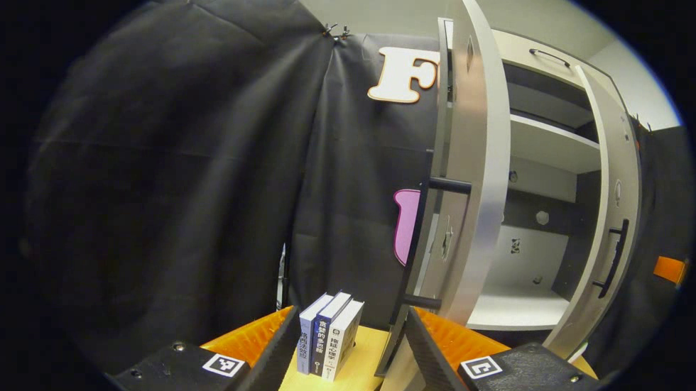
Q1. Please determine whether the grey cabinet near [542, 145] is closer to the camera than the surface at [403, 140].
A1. yes

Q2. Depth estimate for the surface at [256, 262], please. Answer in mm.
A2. 574

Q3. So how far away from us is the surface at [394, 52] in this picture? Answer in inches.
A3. 27.3

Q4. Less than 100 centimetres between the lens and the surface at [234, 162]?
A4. yes

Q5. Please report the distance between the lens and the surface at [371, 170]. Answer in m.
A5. 0.725

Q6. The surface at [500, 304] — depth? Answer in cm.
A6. 39.3

